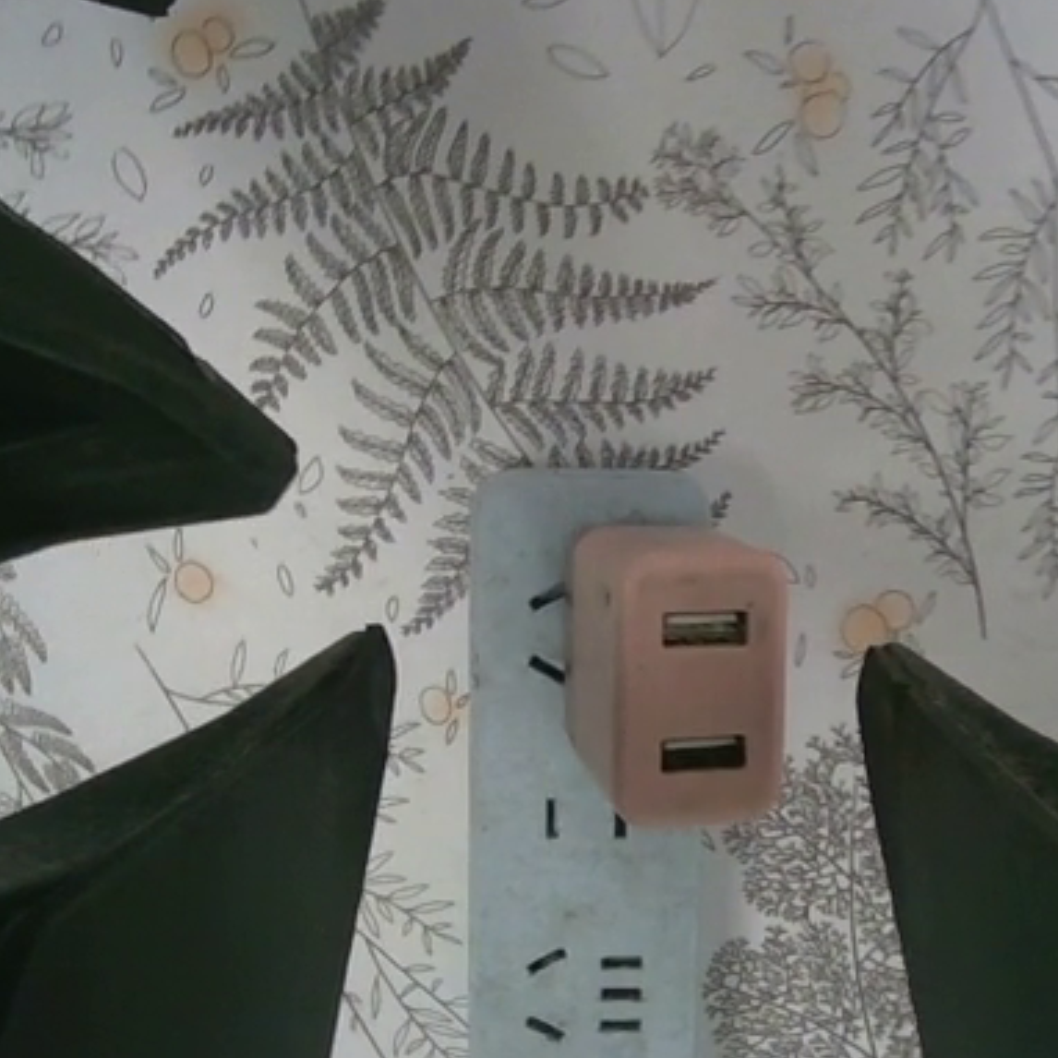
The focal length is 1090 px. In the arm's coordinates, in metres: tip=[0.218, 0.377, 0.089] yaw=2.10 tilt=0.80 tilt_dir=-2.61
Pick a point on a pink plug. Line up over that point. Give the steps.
Pink plug: pixel (682, 704)
Spot straight below the gripper: (624, 657)
Offset right in the picture: about 0.008 m
Offset up in the picture: about -0.007 m
Picture right, in the arm's axes = (cos(yaw), sin(yaw)) = (cos(2.10), sin(2.10)) = (-0.505, 0.863)
Picture up, in the arm's axes = (-sin(yaw), cos(yaw)) = (-0.863, -0.505)
Move = offset right * picture right + offset up * picture up = 0.008 * (-0.505, 0.863) + (-0.007) * (-0.863, -0.505) = (0.002, 0.010) m
Target = tip + move = (0.218, 0.377) + (0.002, 0.010) = (0.220, 0.387) m
Distance to move = sqrt(0.002^2 + 0.010^2) = 0.010 m
Lined up to begin with (within 0.02 m)? 0.010 < 0.02, so yes
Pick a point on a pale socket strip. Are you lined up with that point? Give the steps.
Pale socket strip: pixel (580, 1026)
Spot straight below the gripper: (624, 657)
Offset right in the picture: about -0.009 m
Offset up in the picture: about -0.082 m
Picture right, in the arm's axes = (cos(yaw), sin(yaw)) = (cos(2.10), sin(2.10)) = (-0.505, 0.863)
Picture up, in the arm's axes = (-sin(yaw), cos(yaw)) = (-0.863, -0.505)
Move = offset right * picture right + offset up * picture up = -0.009 * (-0.505, 0.863) + (-0.082) * (-0.863, -0.505) = (0.075, 0.034) m
Target = tip + move = (0.218, 0.377) + (0.075, 0.034) = (0.293, 0.411) m
Distance to move = sqrt(0.075^2 + 0.034^2) = 0.082 m
Lined up (within 0.02 m)? 0.082 >= 0.02, so no
